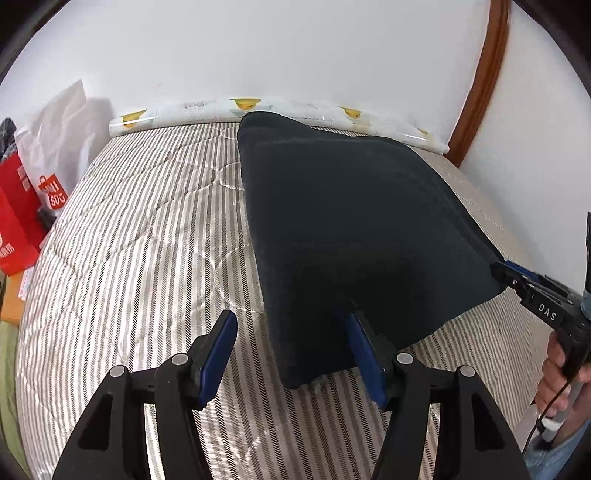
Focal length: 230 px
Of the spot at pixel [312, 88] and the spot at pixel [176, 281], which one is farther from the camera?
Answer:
It would be the spot at pixel [312, 88].
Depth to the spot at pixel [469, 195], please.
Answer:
41.4 centimetres.
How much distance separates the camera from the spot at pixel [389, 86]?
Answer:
Estimated at 41.1 centimetres.
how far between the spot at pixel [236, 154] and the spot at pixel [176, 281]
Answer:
approx 21.5 centimetres
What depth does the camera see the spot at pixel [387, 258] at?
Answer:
Estimated at 16.0 centimetres.
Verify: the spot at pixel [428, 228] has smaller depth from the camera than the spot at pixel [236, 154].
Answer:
Yep.
